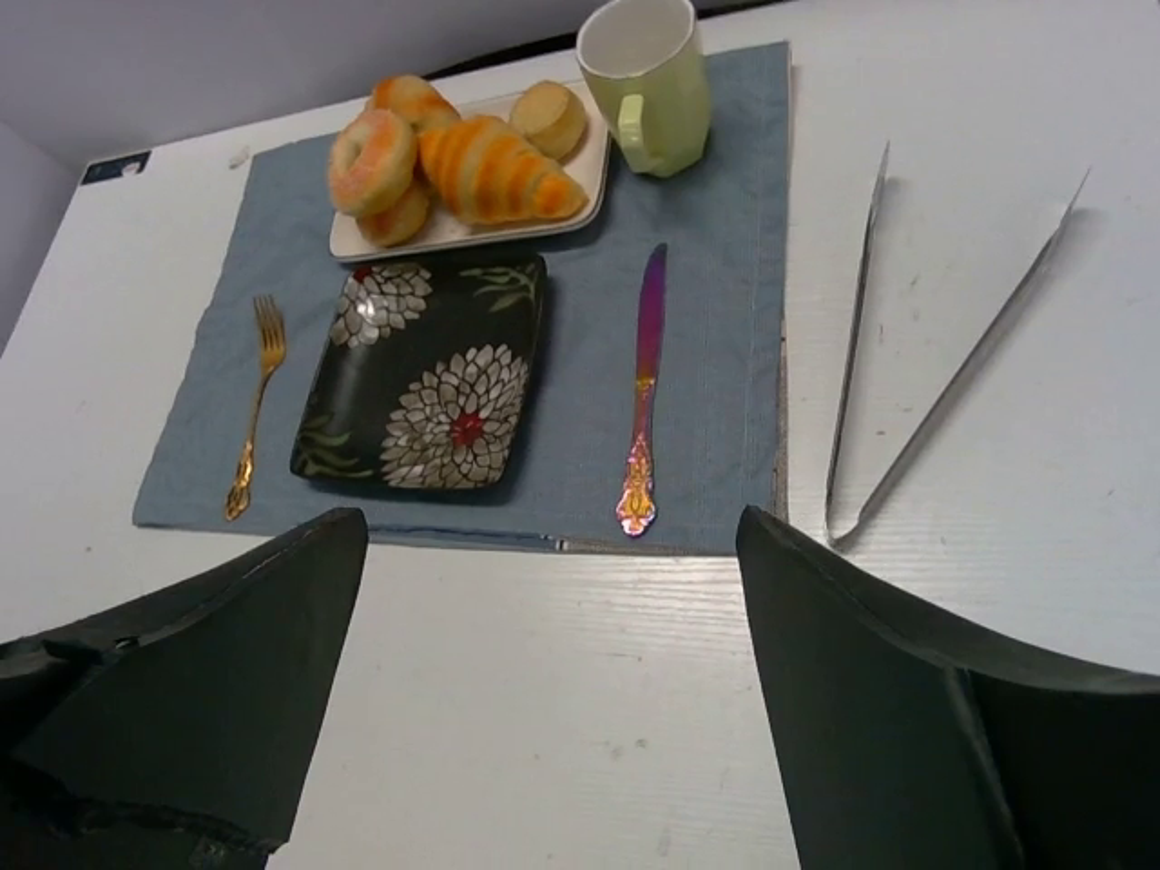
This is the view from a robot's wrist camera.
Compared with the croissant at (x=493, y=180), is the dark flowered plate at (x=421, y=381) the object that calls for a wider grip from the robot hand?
Yes.

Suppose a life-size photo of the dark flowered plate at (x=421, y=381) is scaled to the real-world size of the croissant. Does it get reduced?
Yes.

